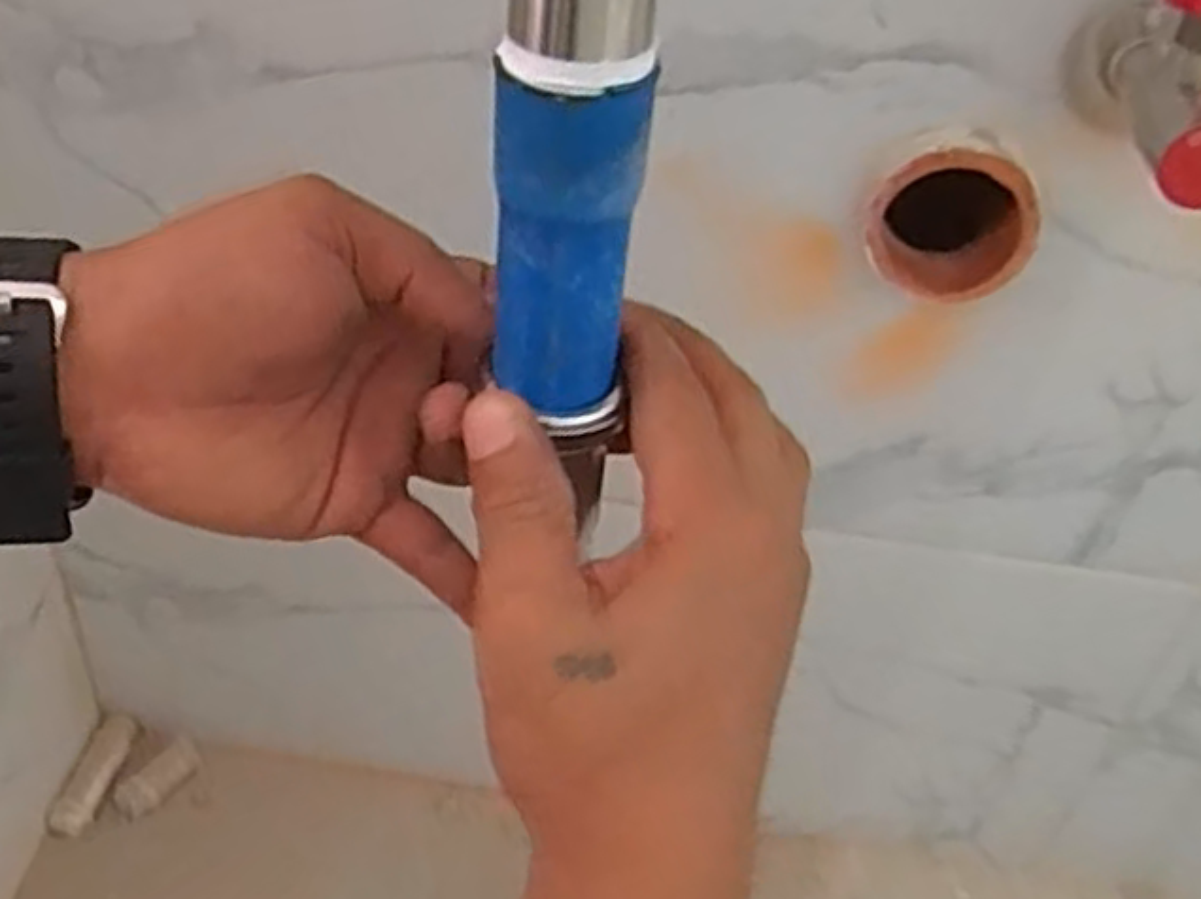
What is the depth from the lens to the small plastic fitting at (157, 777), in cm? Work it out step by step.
Edge pixels: (118, 810), (195, 747)
Physical span parallel to the image plane ≈ 6.0 cm
Apparent span = √((195 - 118)² + (810 - 747)²) = 99 px
Focal length ≈ 1190 px
Distance from the camera = focal length × physical span / apparent span = 1190 × 6.0 / 99 = 72.1 cm
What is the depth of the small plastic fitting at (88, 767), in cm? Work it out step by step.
Edge pixels: (125, 714), (60, 835)
Physical span parallel to the image plane ≈ 8.2 cm
Apparent span = √((125 - 60)² + (835 - 714)²) = 137 px
Distance from the camera = focal length × physical span / apparent span = 1190 × 8.2 / 137 = 71.2 cm
